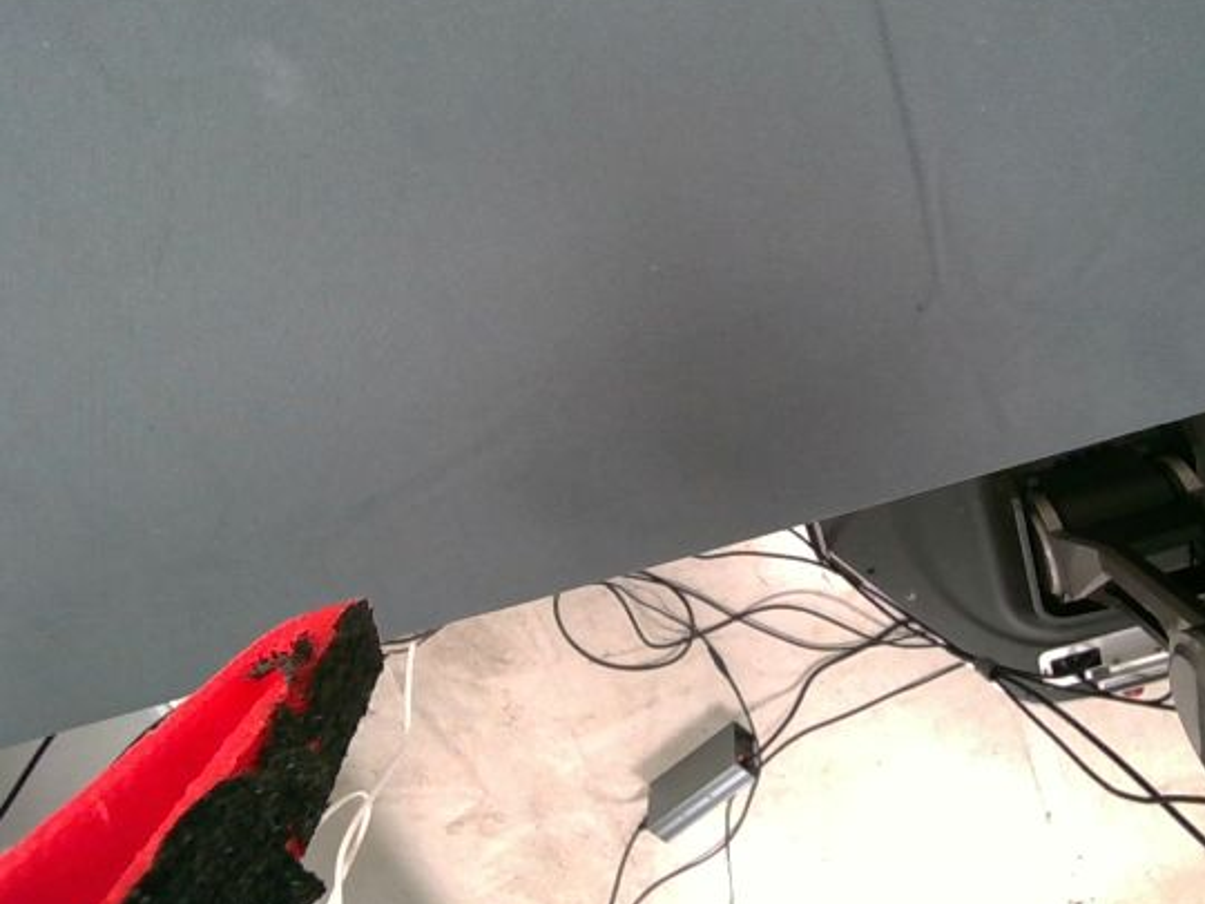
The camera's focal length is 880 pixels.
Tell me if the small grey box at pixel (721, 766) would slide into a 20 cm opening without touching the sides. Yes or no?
Yes.
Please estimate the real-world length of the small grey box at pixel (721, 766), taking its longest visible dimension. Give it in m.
Approx. 0.260 m.
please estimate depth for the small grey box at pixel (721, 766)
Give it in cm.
Approx. 160.0 cm.
